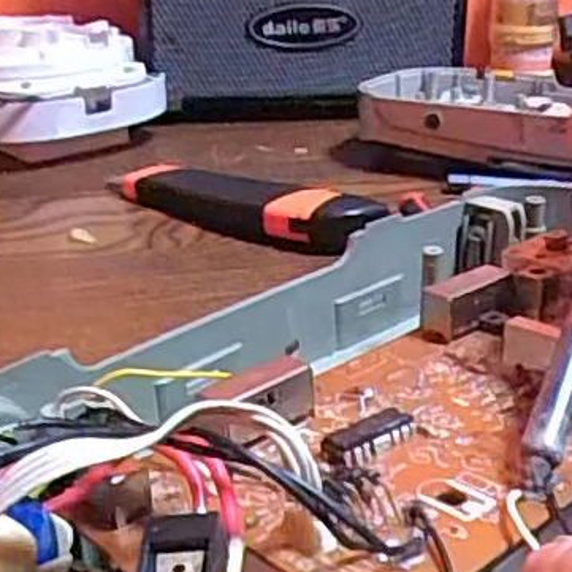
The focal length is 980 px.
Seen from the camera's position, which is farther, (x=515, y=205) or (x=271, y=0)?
(x=271, y=0)

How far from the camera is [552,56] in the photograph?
72.3cm

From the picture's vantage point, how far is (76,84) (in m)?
0.55

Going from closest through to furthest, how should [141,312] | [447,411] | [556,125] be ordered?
[447,411] < [141,312] < [556,125]

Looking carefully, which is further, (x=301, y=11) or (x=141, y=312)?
(x=301, y=11)

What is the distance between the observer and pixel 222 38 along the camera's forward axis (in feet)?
2.04

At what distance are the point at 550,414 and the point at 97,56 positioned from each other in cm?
45.3

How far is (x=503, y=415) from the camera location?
0.20m

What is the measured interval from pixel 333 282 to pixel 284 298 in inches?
0.76

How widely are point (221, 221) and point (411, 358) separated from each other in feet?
0.80

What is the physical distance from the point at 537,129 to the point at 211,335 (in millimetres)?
278

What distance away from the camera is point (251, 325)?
0.28m

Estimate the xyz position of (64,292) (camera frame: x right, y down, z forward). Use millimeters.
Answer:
(-89, 3, 396)

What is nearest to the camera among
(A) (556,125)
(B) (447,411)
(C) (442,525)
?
(C) (442,525)

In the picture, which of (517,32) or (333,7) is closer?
(333,7)

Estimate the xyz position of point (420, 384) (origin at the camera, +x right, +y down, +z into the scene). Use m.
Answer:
(0.029, 0.022, 0.215)

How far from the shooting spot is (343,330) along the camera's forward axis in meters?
0.31

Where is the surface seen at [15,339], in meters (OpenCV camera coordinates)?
(-0.099, 0.020, 0.360)

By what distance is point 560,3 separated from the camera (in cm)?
71.0

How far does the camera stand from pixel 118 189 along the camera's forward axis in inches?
20.09

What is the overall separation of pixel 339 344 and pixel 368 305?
0.02 m

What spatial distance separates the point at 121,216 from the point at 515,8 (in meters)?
0.38

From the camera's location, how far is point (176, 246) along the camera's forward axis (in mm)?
444
